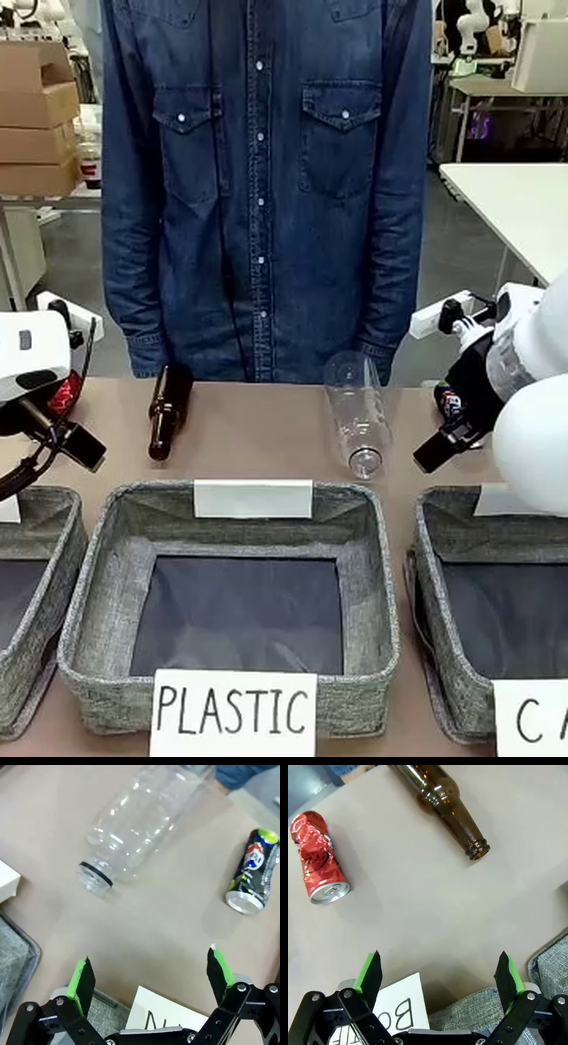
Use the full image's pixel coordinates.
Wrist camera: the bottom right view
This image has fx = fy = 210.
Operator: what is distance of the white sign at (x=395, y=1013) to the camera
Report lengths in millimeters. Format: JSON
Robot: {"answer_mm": 188}
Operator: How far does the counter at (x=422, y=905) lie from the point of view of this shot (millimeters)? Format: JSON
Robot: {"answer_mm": 246}
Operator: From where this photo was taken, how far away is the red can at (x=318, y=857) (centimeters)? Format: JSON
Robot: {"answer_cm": 22.6}
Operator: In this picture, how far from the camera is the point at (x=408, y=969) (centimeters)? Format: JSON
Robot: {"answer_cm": 24.0}
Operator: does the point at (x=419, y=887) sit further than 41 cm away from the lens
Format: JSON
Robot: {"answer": false}
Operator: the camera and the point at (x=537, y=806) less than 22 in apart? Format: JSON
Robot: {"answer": true}
